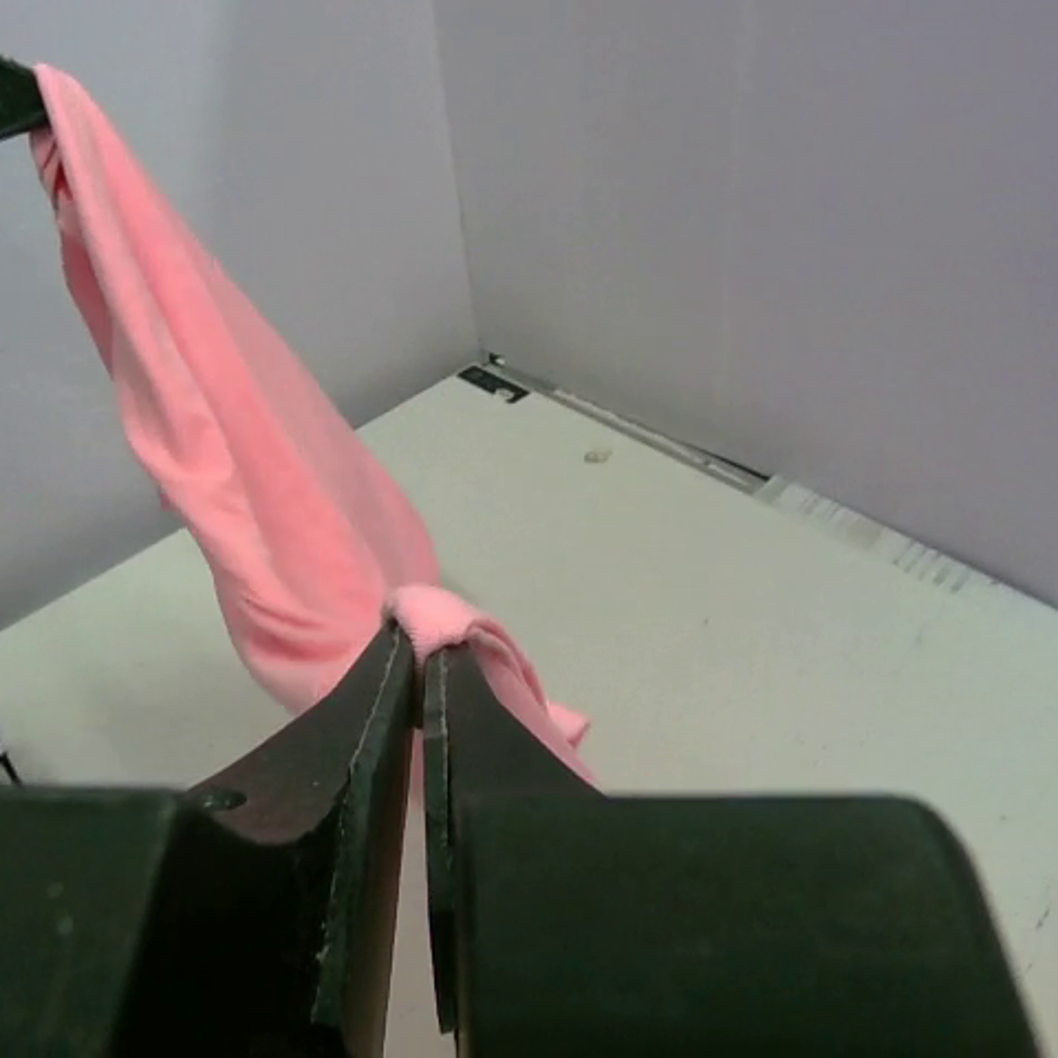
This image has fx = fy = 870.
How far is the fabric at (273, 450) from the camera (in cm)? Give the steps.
Actual size: about 7.2 cm
Opposite edges: (186, 519), (331, 405)
Apparent size = sqrt((331 - 186)^2 + (519 - 405)^2) = 184 px
Depth = focal length * actual size / apparent size = 870 * 7.2 / 184 = 34.0 cm
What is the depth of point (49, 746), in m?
0.76
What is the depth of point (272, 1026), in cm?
5.0
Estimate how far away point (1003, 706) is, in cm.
66.6
